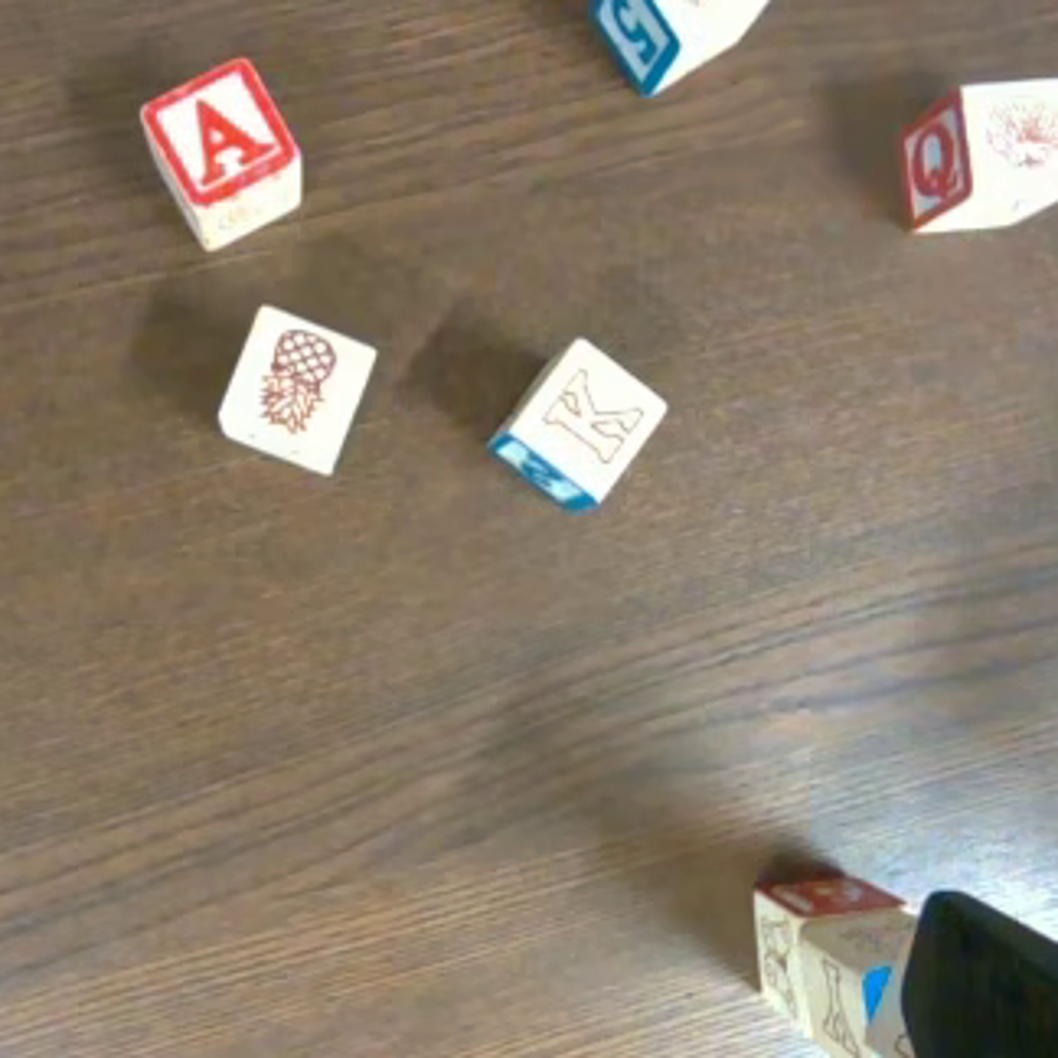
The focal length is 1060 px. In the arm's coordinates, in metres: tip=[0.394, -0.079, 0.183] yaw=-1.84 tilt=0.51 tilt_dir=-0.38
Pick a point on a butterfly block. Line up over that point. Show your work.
Butterfly block: pixel (220, 142)
Going straight down, the gripper lands at: (345, 745)
Error right in the image ≈ -0.034 m
Error up in the image ≈ 0.150 m
Image right, in the arm's axes = (cos(yaw), sin(yaw)) = (cos(-1.84), sin(-1.84)) = (-0.266, -0.964)
Image up, in the arm's axes = (-sin(yaw), cos(yaw)) = (0.964, -0.266)
Move = error right × image right + error up × image up = -0.034 × (-0.266, -0.964) + 0.150 × (0.964, -0.266) = (0.154, -0.007) m
New position = tip + move = (0.394, -0.079) + (0.154, -0.007) = (0.548, -0.086) m
Length of the move = √(0.154² + (-0.007)²) = 0.154 m
Already lined up (within 0.02 m)? 0.154 ≥ 0.02, so no
